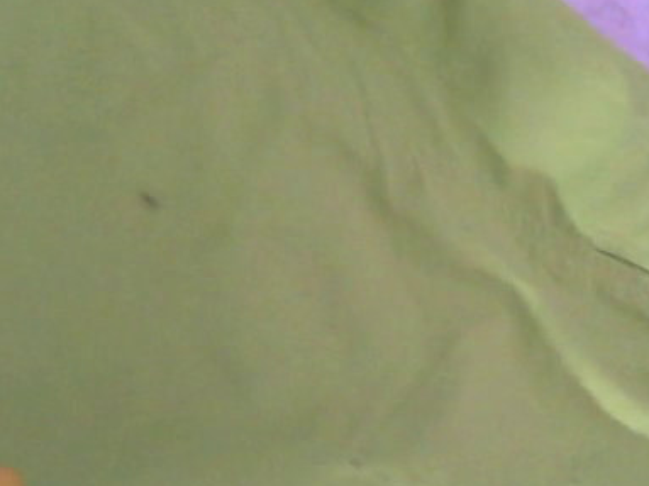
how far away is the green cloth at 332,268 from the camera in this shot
8.7 inches from the camera.
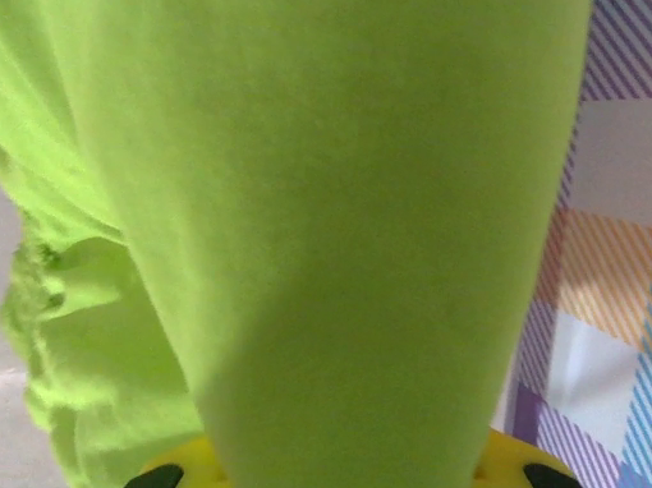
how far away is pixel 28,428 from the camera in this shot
13.2 inches from the camera.
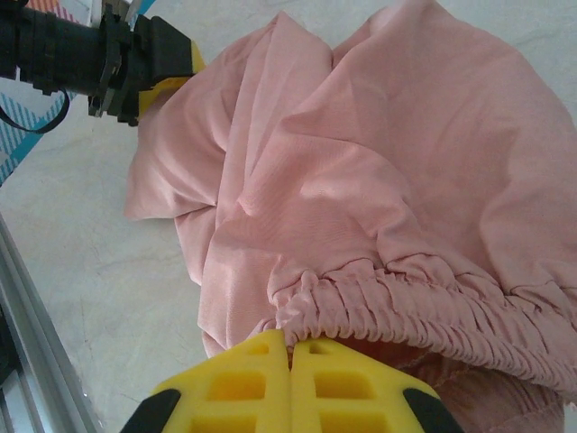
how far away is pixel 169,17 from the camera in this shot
21.4 inches from the camera.
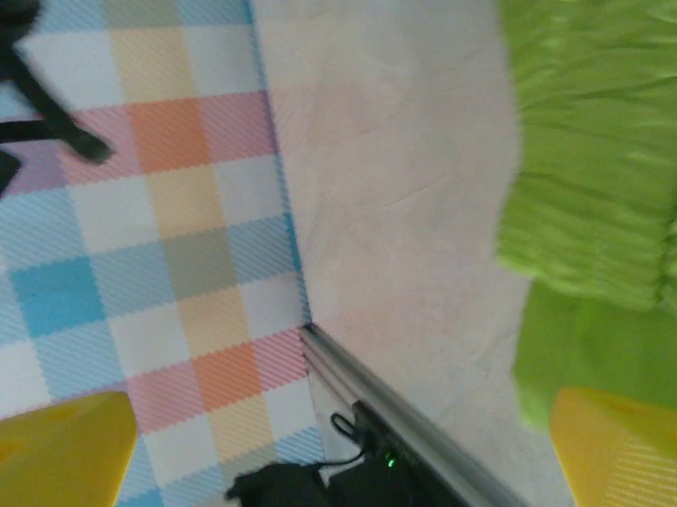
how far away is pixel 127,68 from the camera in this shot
20.1 inches from the camera.
